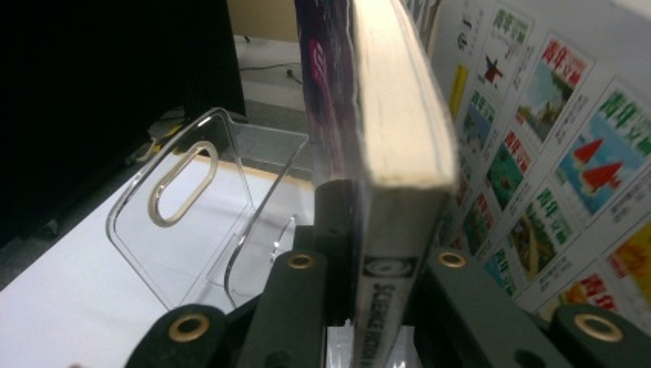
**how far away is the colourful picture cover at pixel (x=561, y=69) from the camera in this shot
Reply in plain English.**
From where the picture was taken, the colourful picture cover at pixel (x=561, y=69) is about 10.6 cm away.

